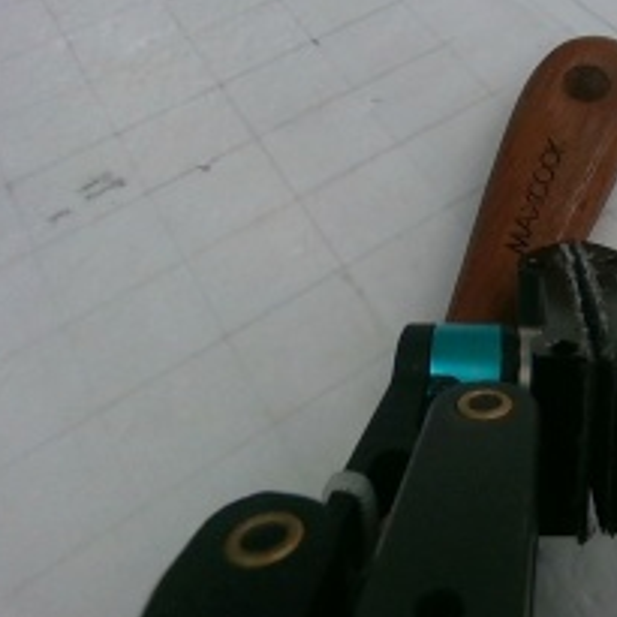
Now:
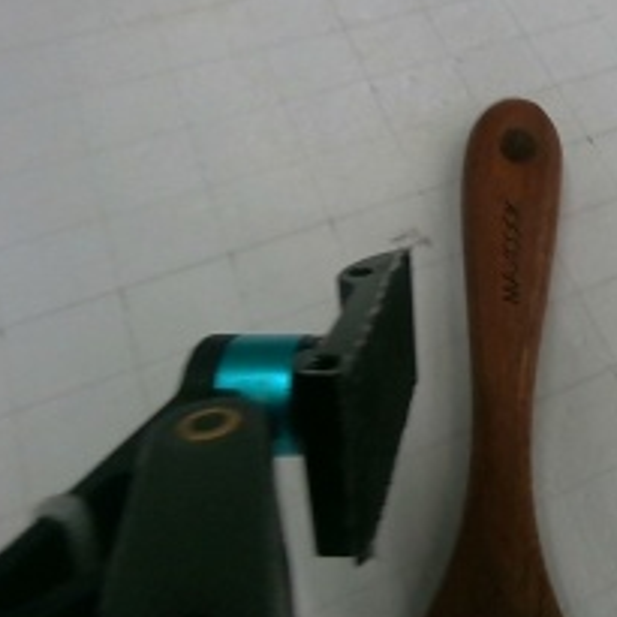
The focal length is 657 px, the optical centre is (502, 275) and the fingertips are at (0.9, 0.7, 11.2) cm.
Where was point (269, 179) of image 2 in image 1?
out of view
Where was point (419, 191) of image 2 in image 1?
[115, 133]
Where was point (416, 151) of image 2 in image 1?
[113, 94]
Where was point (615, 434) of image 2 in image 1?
[342, 344]
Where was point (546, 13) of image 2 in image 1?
out of view
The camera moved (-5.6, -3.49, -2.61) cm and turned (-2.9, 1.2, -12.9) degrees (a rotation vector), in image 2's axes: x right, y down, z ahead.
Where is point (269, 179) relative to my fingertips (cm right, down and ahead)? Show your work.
Same point in image 1: out of view, so can't triangulate
Depth ≈ 15.9 cm
Right of the camera = (x − centre x) × depth ÷ focal length = (269 − 502) × 15.9 ÷ 657 = -5.6 cm
Down from the camera = (y − centre y) × depth ÷ focal length = (179 − 275) × 15.9 ÷ 657 = -2.3 cm
From the fingertips = (right, down, depth) − fingertips = (-5.6, -2.3, 15.9) − (0.9, 0.7, 11.2) = (-6.5, -3.0, 4.7) cm
Would closing now pinch that exact spot? no
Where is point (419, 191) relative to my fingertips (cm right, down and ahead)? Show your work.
Same point in image 1: (115, 133)
Lens distortion: small
Without the rotation = (115, 133) rotated by (2.9, -1.2, 12.9) degrees = (137, 9)
Parallax in x = 137 − 419 = -282 px
Pixels from centre = 137 − 502 = -365 px
Depth = (focal length × move right − pixels from centre × move ahead) ÷ parallax = (657 × (-5.6) − (-365) × (-2.61)) ÷ (-282) = (-3679.2 − 952.65) ÷ (-282) = -4631.85 ÷ (-282) = 16.4 cm
Right of the camera = (x − centre x) × depth ÷ focal length = (419 − 502) × 16.4 ÷ 657 = -2.1 cm
Down from the camera = (y − centre y) × depth ÷ focal length = (191 − 275) × 16.4 ÷ 657 = -2.1 cm
From the fingertips = (right, down, depth) − fingertips = (-2.1, -2.1, 16.4) − (0.9, 0.7, 11.2) = (-3.0, -2.8, 5.2) cm
Would closing now pinch that exact spot? no
